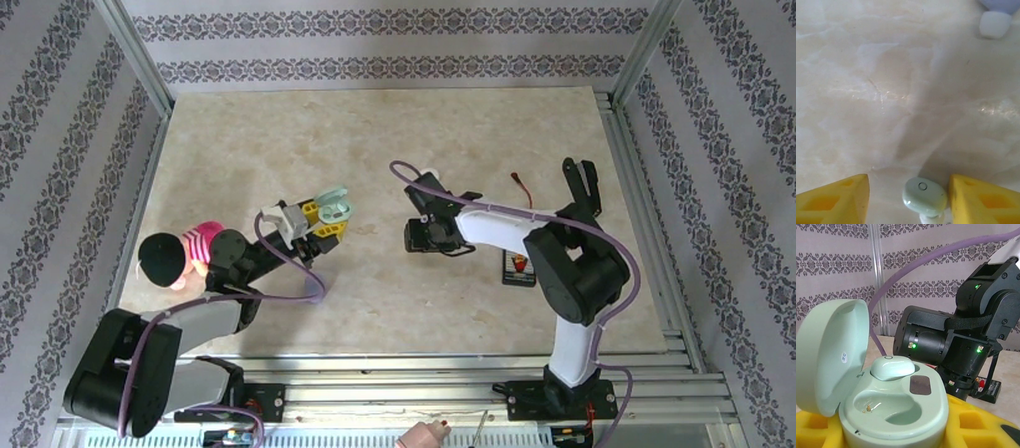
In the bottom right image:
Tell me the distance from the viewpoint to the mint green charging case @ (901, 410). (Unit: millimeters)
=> Around 65 mm.
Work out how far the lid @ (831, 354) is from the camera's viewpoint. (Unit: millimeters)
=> 69 mm, roughly.
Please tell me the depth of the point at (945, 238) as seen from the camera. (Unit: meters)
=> Its depth is about 0.707 m.
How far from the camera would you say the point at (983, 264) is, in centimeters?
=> It's roughly 25.4 cm from the lens.
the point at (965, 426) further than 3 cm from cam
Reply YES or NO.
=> YES
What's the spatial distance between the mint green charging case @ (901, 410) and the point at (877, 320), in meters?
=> Estimated: 0.881 m.
